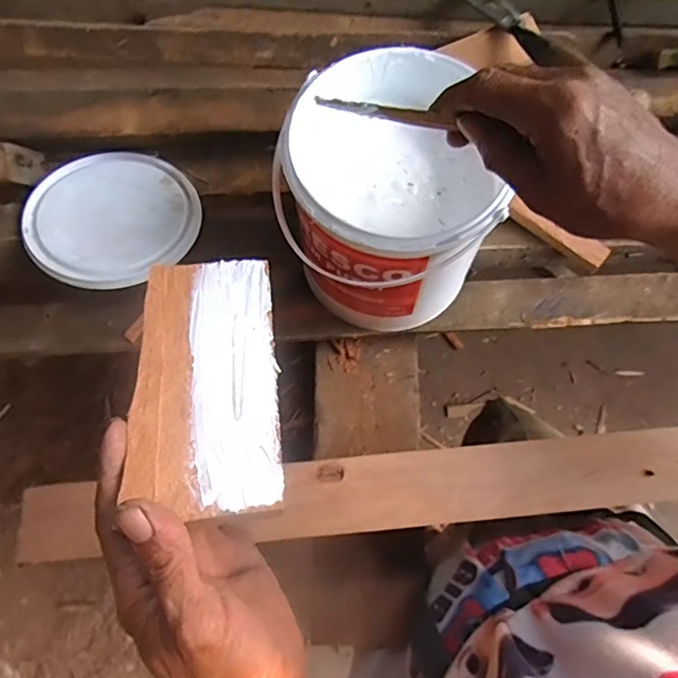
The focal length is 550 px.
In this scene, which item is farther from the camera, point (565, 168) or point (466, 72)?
point (466, 72)

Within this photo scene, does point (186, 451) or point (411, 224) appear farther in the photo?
point (411, 224)

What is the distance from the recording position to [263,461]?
28.9 centimetres

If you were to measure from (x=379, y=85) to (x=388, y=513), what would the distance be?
353 mm

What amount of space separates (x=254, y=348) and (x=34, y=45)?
54.4cm

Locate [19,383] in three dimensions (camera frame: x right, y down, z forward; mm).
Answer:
(-733, 102, 1274)

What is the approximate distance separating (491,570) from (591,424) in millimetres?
1026

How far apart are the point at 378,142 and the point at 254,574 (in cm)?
35.3

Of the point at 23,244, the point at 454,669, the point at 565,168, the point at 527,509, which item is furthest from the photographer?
the point at 23,244

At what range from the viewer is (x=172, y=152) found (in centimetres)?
61.7

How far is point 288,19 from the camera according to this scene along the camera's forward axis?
681 mm

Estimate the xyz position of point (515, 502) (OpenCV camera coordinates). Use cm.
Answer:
(13.6, 12.6, 42.7)

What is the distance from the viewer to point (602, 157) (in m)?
0.277

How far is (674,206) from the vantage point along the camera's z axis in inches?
11.03

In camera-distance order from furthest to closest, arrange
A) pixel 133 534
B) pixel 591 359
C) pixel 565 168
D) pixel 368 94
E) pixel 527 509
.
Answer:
pixel 591 359 > pixel 368 94 > pixel 527 509 > pixel 565 168 > pixel 133 534

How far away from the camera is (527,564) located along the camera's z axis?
411mm

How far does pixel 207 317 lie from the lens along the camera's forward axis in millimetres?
328

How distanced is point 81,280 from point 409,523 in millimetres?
377

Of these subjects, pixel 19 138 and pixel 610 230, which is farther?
pixel 19 138

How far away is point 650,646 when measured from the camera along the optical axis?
257 mm

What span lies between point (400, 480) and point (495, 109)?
0.274 m

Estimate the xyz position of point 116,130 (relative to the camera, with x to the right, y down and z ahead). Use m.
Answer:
(-0.230, -0.216, 0.569)

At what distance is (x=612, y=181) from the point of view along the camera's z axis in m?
0.282
